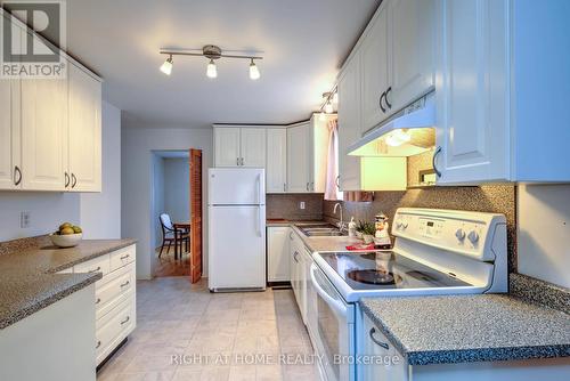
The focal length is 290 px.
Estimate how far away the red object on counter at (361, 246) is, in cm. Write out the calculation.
Edge pixels: (345, 246), (374, 246)
Real span: about 20.7 cm
Span in pixels = 374 - 345 = 29 px
Depth = focal length * real span / span in pixels = 290 * 20.7 / 29 = 207.0 cm
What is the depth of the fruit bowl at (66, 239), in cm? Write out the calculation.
Edge pixels: (50, 239), (81, 238)
Real span: about 22.1 cm
Span in pixels = sqrt((81 - 50)^2 + (239 - 238)^2) = 31 px
Depth = focal length * real span / span in pixels = 290 * 22.1 / 31 = 206.7 cm
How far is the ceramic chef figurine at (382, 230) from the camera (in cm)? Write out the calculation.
Edge pixels: (382, 212), (382, 248)
Real span: about 25.0 cm
Span in pixels = 248 - 212 = 36 px
Depth = focal length * real span / span in pixels = 290 * 25.0 / 36 = 201.4 cm
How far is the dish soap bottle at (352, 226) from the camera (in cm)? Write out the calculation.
Edge pixels: (352, 216), (352, 237)
Real span: about 19.4 cm
Span in pixels = 237 - 216 = 21 px
Depth = focal length * real span / span in pixels = 290 * 19.4 / 21 = 267.9 cm
